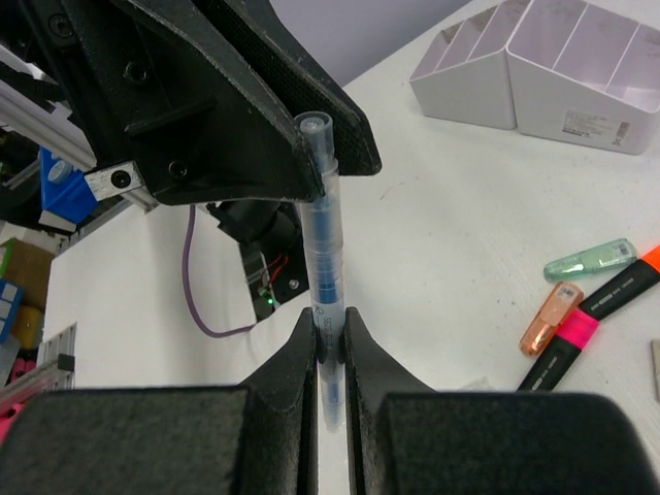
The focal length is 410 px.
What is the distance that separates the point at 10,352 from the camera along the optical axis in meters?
2.012

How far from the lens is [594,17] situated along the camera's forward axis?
0.419 m

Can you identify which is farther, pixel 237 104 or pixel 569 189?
pixel 569 189

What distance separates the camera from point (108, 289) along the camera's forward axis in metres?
0.772

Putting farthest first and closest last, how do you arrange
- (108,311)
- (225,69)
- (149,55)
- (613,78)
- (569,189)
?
(108,311) > (569,189) > (613,78) > (149,55) > (225,69)

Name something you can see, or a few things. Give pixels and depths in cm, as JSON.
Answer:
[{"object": "pale green marker", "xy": [590, 258], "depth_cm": 41.4}, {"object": "blue core", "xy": [322, 233], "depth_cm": 10.1}]

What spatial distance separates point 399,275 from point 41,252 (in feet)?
8.319

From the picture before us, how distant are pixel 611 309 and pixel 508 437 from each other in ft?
1.440

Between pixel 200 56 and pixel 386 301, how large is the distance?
1.436ft

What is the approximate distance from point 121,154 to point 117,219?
2.725ft

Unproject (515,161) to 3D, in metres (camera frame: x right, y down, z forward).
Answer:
(0.224, -0.117, 0.512)

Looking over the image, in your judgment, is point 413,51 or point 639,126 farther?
point 413,51

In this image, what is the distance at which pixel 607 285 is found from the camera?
39.7cm

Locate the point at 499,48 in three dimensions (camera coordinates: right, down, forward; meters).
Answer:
(0.185, -0.235, 0.460)

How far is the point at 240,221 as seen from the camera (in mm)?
500

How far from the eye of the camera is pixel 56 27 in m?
0.116

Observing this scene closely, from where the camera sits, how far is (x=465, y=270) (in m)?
0.481

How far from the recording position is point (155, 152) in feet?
0.407
